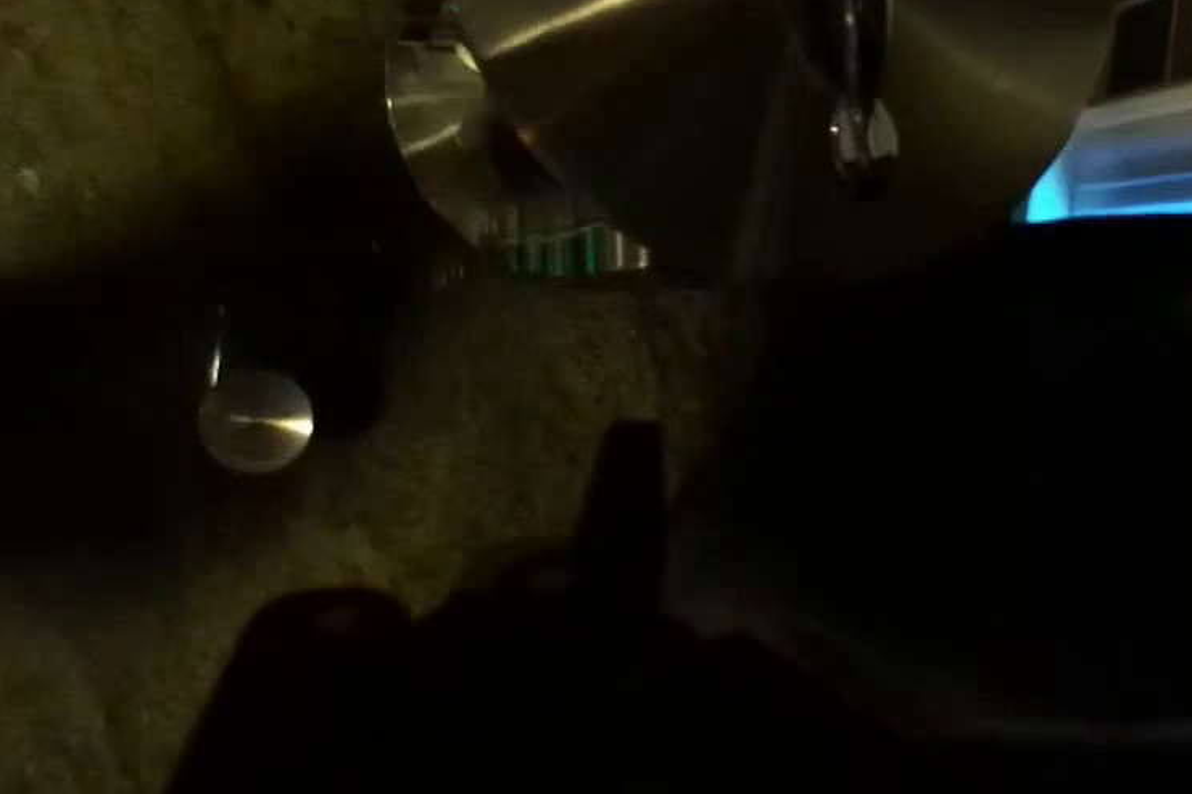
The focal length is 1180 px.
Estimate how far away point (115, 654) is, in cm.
56.2
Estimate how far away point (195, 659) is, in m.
0.574
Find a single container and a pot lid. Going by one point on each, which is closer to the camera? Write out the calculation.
Single container: at (256, 419), depth ≈ 49.0 cm
Pot lid: at (680, 36), depth ≈ 29.0 cm
Comparison: 29.0 < 49.0
Answer: pot lid
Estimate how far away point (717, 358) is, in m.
0.659
